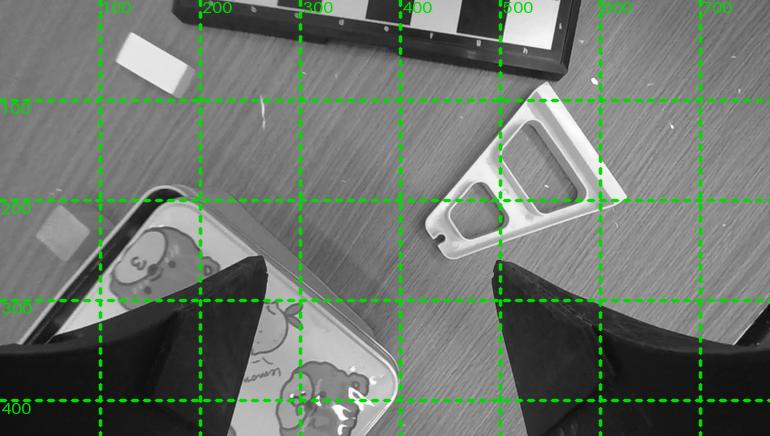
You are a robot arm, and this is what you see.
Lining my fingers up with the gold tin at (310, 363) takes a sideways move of 0.042 m left.
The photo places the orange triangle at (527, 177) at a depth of 0.281 m.
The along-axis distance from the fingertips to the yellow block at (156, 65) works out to 0.188 m.
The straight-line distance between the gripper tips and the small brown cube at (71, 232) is 0.254 m.
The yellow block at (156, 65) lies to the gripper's left.
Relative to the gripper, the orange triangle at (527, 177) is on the right.
